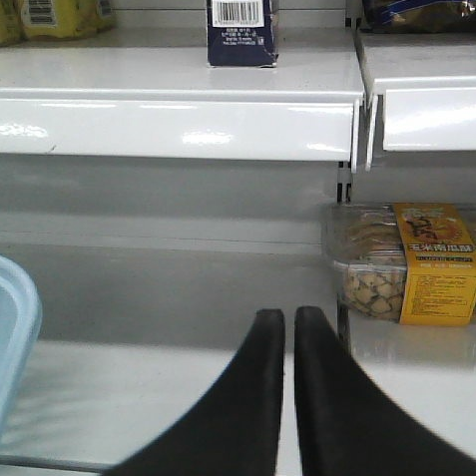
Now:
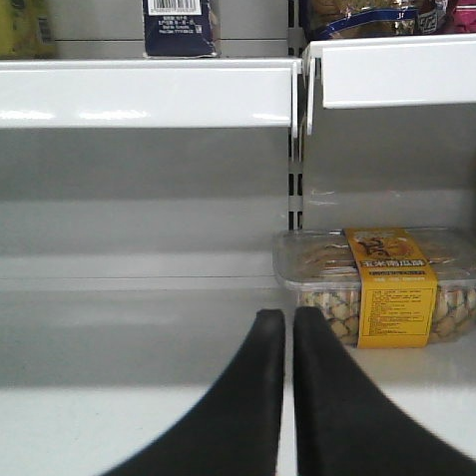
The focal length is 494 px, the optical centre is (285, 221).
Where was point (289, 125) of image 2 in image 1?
[349, 159]
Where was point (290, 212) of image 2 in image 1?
[339, 183]
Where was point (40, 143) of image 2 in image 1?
hidden
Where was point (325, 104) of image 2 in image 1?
[386, 146]
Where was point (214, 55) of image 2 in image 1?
[274, 65]
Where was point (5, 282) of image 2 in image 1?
[72, 238]
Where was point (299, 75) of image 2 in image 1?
[361, 107]
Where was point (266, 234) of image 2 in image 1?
[315, 204]
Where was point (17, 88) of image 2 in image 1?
[96, 117]
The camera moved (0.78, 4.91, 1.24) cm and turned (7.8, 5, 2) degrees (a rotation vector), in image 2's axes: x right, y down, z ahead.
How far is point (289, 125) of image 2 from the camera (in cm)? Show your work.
Same point in image 1: (349, 159)
Lens distortion: small
Corrected for the turn = (349, 159) rotated by (-7.8, -5, -2) degrees = (304, 225)
Disparity in y = 225 − 125 = 100 px
Pixels from centre = 225 − 221 = 4 px
Depth = (focal length × move down − pixels from centre × move ahead) / disparity = (494 × 4.91 − 4 × 1.24) / 100 = (2425.54 − 4.96) / 100 = 2420.58 / 100 = 24.2 cm
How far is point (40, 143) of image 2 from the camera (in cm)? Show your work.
Same point in image 1: hidden, so can't triangulate
Depth ≈ 60.0 cm
